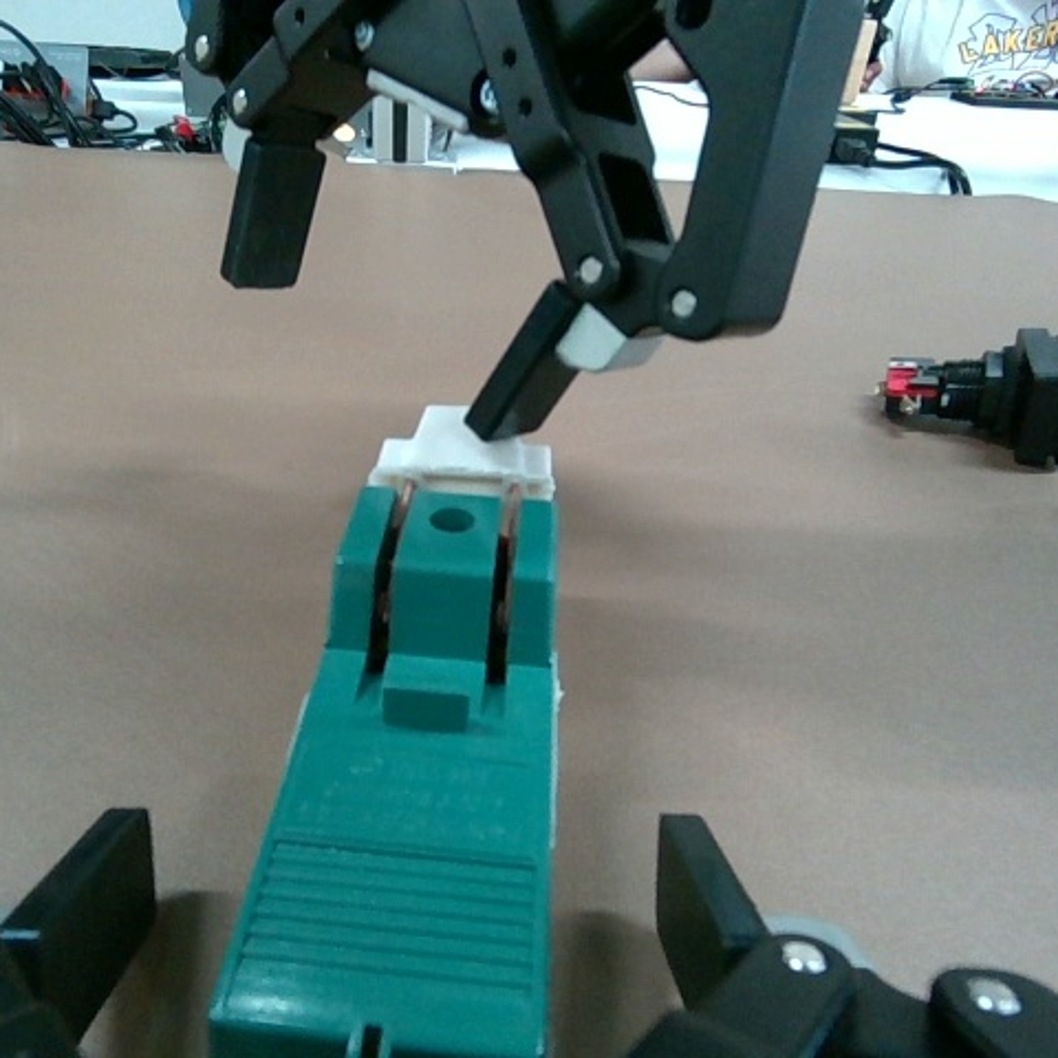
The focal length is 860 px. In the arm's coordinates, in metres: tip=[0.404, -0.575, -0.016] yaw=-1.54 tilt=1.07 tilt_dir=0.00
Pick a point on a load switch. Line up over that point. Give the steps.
Load switch: pixel (435, 728)
Spot straight below the gripper: (407, 861)
Error right in the picture ≈ 0.005 m
Error up in the picture ≈ 0.000 m
Picture right, in the arm's axes = (cos(yaw), sin(yaw)) = (cos(-1.54), sin(-1.54)) = (0.031, -1.000)
Picture up, in the arm's axes = (-sin(yaw), cos(yaw)) = (1.000, 0.031)
Move = error right × picture right + error up × picture up = 0.005 × (0.031, -1.000) + 0.000 × (1.000, 0.031) = (0.000, -0.005) m
Target = tip + move = (0.404, -0.575) + (0.000, -0.005) = (0.404, -0.580) m
Distance to move = √(0.000² + (-0.005)²) = 0.005 m
Lined up already (within 0.02 m)? 0.005 < 0.02, so yes
